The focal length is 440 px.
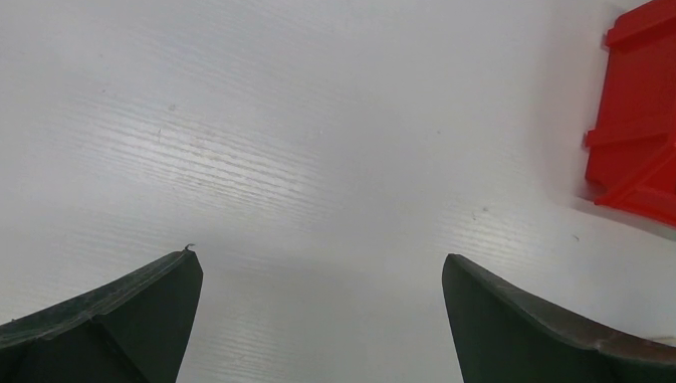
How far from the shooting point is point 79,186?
25.3 centimetres

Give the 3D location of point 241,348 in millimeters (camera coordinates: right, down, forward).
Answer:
(-62, 101, 274)

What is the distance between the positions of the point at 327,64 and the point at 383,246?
0.131 metres

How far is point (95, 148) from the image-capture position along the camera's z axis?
0.257 m

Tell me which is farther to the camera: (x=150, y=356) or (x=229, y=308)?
(x=229, y=308)

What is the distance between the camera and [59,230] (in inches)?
9.78

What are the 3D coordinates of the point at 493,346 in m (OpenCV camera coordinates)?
(0.036, 0.036, 0.099)

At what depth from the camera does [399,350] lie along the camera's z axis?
305 mm

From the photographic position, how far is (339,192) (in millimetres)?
299

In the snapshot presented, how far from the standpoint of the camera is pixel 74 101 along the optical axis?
0.837 feet

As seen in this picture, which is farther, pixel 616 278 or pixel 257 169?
pixel 616 278

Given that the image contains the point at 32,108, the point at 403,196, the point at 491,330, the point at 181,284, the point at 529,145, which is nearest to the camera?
the point at 491,330

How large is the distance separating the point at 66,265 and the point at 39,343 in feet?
0.687

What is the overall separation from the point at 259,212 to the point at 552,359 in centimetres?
22.8

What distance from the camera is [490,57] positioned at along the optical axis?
0.340 m

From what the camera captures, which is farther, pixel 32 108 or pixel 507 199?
pixel 507 199

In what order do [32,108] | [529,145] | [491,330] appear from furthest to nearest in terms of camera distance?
1. [529,145]
2. [32,108]
3. [491,330]

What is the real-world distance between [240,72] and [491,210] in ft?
0.682

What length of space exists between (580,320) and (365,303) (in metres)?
0.221

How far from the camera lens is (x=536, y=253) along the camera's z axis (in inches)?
13.54

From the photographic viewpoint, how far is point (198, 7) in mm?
279

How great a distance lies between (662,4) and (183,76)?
34.4cm

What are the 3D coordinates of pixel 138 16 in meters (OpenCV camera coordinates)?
(-0.122, -0.106, 0.268)
